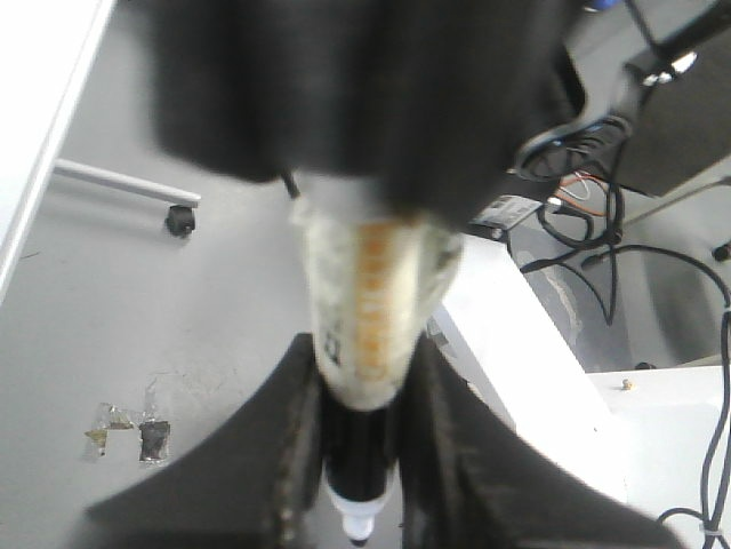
Which of the marker seen at [364, 378] or the bare grey floor seen at [137, 309] is the shorter distance from the camera?
The marker is nearer the lens.
Measure how far the bare grey floor seen at [137, 309] and the marker seen at [364, 378] are from each other. Report lengths in millimetres. Roughly is fine.
Straight line: 1096 millimetres.
How far into the scene is pixel [419, 294], counting from the camera (millimetres)? Roughly is fine.
99 millimetres from the camera.
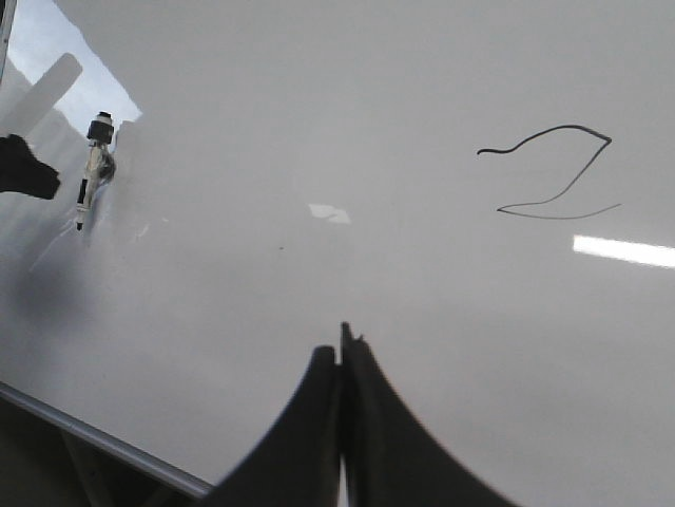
Which of pixel [601, 434] or pixel [114, 83] is the shorter distance from the camera?
Pixel [601, 434] is nearer the lens.
Measure how far pixel [114, 83] and the marker seen at [93, 175] are from each other. Report lengths in millimetres. Roughly is fine.
Straight line: 112 millimetres.
How far into the scene is the marker seen at [93, 175], counting from the camera (millimetres)? Roughly is fine.
595 millimetres from the camera.
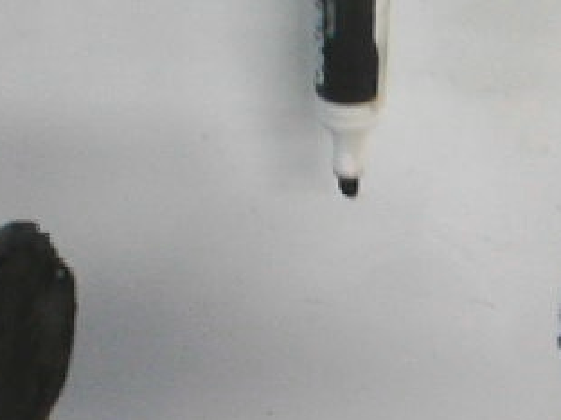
Which of pixel [389, 280] or pixel [132, 13] is the shorter distance from the camera?
Pixel [132, 13] is nearer the lens.
Measure how far pixel [389, 280] and pixel [551, 350] are from each other. Report lengths in millimetres. Roughly is fine.
Straight line: 56 millimetres.
How far into the scene is pixel [551, 350], counting from the camera (millimetres)? Roughly is fine.
269 millimetres from the camera.
